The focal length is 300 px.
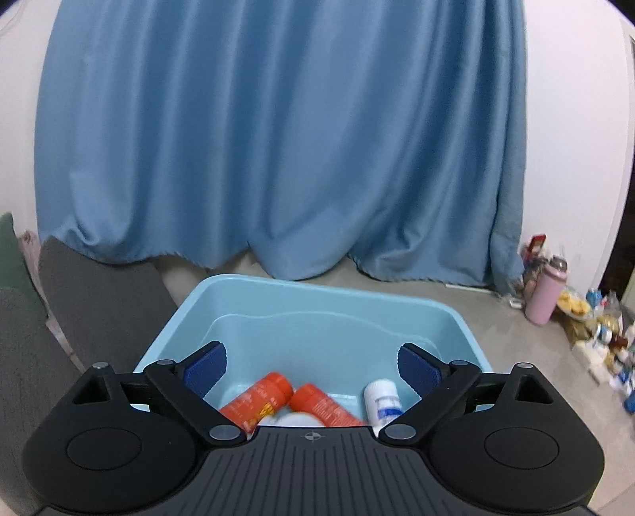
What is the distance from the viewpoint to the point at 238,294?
0.360 m

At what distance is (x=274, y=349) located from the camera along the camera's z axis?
385mm

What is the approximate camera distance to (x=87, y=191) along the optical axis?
60.1 cm

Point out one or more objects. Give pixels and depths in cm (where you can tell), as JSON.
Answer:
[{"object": "small white bottle", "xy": [381, 401], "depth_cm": 35.0}, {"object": "light blue bin", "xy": [449, 318], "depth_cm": 33.8}, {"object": "jar", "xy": [296, 420]}]

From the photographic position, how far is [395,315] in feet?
1.191

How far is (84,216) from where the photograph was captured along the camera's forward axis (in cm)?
59.6

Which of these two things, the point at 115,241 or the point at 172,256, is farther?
the point at 172,256

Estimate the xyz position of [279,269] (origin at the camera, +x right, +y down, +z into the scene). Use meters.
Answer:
(-0.084, -0.012, 0.740)

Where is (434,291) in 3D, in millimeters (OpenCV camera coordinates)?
(334, 46, 774)

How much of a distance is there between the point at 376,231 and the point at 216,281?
20.85 inches

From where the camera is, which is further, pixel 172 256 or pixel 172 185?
pixel 172 256

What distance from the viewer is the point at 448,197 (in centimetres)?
73.3

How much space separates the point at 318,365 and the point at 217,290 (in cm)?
16.8

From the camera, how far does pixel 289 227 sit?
76.0 cm

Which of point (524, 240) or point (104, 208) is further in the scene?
point (524, 240)

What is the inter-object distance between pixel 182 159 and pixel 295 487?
2.779 feet

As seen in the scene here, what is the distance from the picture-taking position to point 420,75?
554mm

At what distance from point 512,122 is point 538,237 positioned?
41.3 centimetres
